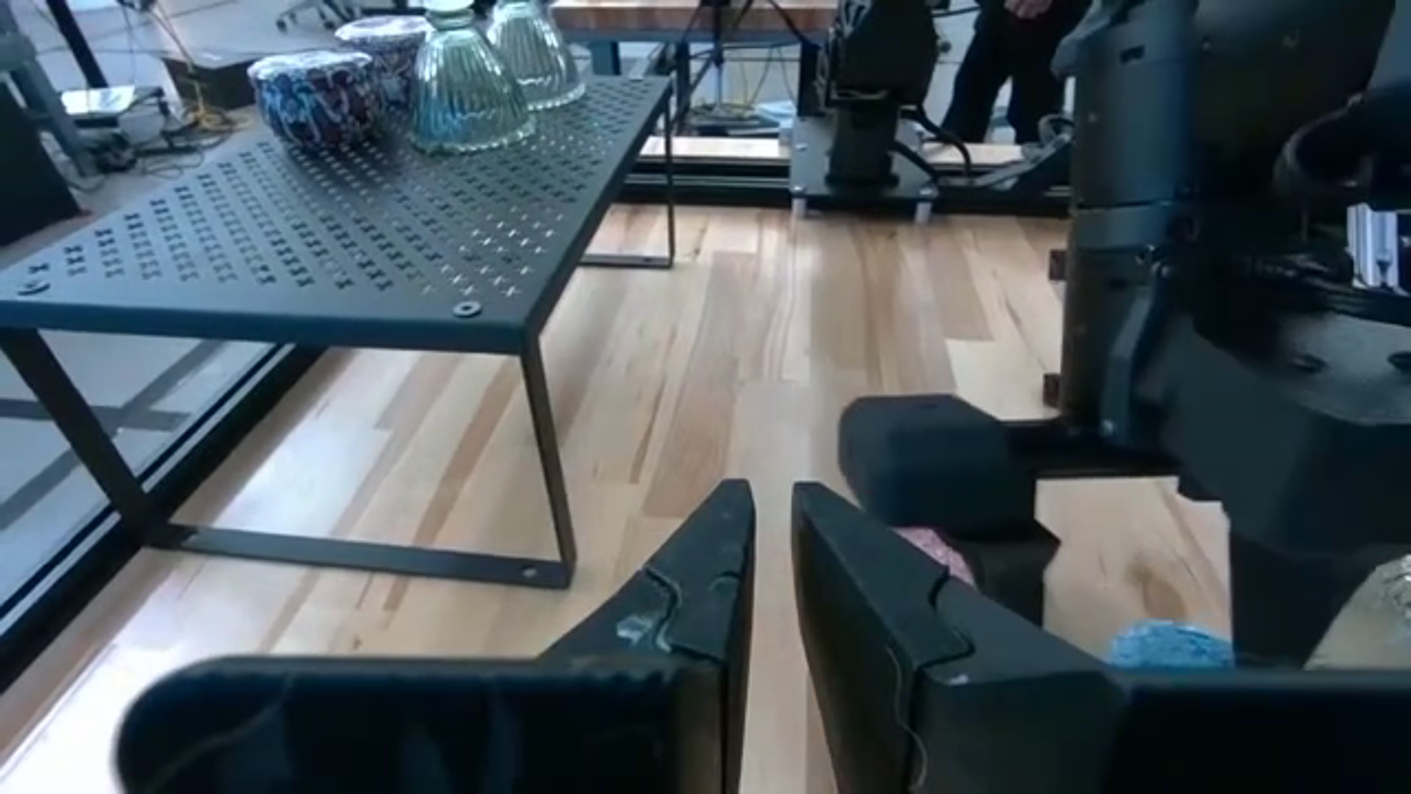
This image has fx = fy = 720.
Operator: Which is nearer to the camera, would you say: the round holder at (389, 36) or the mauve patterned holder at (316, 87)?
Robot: the mauve patterned holder
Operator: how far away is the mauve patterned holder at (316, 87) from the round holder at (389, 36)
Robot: roughly 0.087 metres
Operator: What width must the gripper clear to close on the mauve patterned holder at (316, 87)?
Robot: roughly 0.061 metres
